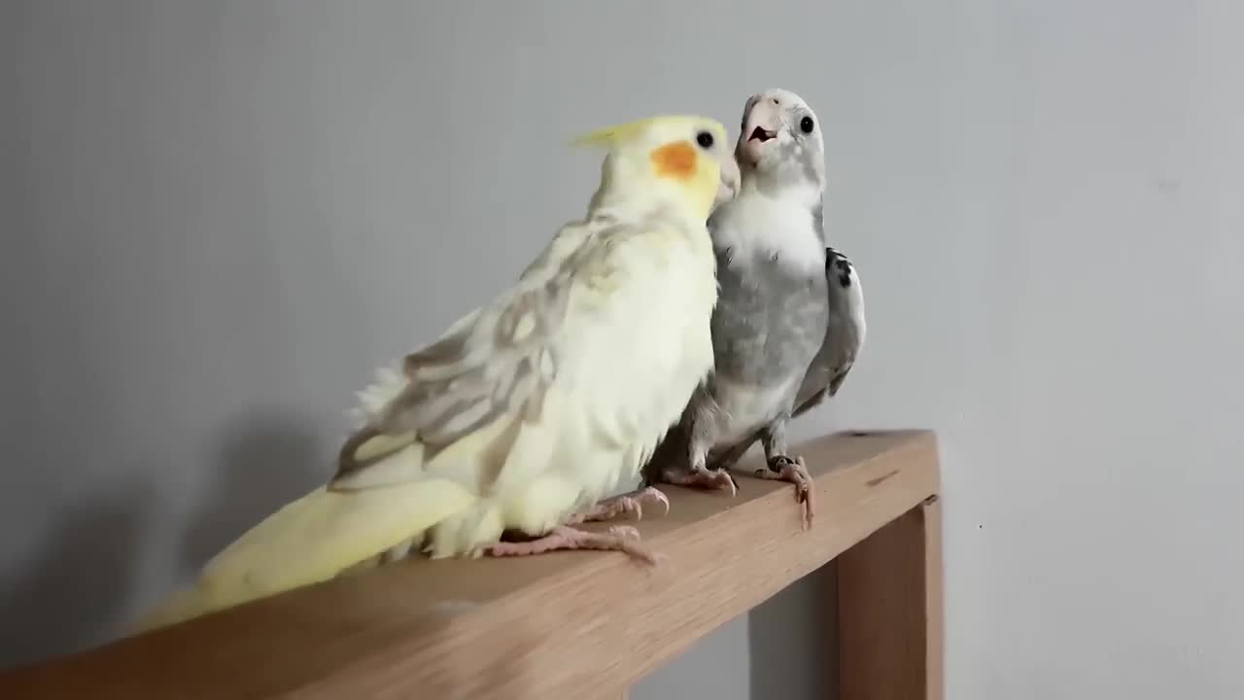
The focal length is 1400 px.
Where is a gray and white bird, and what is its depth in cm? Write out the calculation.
Location: (768, 309)
Edges: (734, 488), (801, 100)
Size in pixels = sqrt((801 - 734)**2 + (488 - 100)**2) = 394 px
Actual size ~ 16.0 cm
Depth = focal length * actual size / size in pixels = 1400 * 16.0 / 394 = 56.9 cm
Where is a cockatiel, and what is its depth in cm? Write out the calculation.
Location: (524, 390)
Edges: (146, 624), (738, 181)
Size in pixels = sqrt((738 - 146)**2 + (624 - 181)**2) = 739 px
Actual size ~ 22.5 cm
Depth = focal length * actual size / size in pixels = 1400 * 22.5 / 739 = 42.6 cm
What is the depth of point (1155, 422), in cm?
74.4
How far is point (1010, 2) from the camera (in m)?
0.787
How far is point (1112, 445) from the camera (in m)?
0.753
